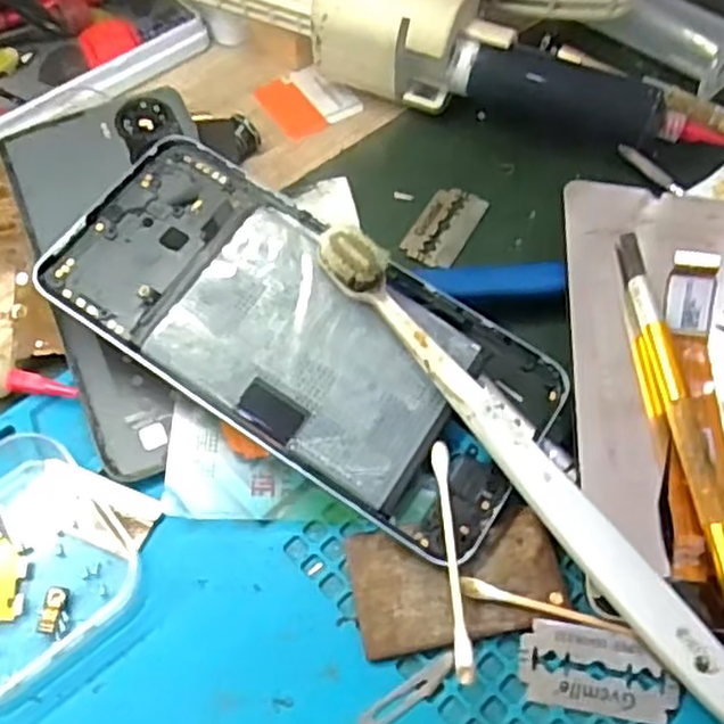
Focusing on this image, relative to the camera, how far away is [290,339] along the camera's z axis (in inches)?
9.86

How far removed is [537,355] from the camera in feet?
0.832

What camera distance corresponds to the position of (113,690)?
215mm

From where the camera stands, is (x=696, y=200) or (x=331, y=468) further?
(x=696, y=200)

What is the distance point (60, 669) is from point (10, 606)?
24 mm

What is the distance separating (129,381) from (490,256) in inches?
5.62

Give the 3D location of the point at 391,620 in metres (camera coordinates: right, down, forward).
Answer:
(0.008, 0.074, 0.221)

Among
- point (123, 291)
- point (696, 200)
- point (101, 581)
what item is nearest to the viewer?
point (101, 581)

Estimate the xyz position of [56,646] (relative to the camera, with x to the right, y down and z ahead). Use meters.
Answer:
(-0.086, 0.080, 0.218)

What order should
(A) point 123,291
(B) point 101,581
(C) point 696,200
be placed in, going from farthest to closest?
1. (C) point 696,200
2. (A) point 123,291
3. (B) point 101,581

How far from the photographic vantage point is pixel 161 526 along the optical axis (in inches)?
9.36

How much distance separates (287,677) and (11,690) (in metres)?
0.076

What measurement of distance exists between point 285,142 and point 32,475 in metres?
0.179

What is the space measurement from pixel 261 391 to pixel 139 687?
0.091 m

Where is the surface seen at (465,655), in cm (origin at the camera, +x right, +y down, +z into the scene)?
(2.7, 7.8, 20.6)

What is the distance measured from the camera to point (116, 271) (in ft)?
0.853

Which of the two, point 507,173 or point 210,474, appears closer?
point 210,474

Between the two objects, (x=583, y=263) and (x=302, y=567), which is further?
(x=583, y=263)

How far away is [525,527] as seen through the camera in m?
0.235

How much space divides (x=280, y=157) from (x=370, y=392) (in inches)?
5.41

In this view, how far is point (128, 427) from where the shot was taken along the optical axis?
252 mm

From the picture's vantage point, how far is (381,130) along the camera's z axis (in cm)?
34.1

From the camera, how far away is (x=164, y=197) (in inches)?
10.67
